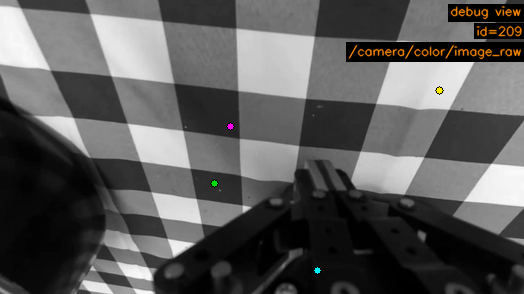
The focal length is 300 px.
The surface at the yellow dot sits eighteen centimetres from the camera.
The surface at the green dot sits twenty-seven centimetres from the camera.
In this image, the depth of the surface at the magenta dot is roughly twenty-two centimetres.
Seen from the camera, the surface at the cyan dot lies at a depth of eight centimetres.
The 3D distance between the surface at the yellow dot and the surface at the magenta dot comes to fourteen centimetres.
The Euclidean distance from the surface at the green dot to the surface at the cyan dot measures nineteen centimetres.
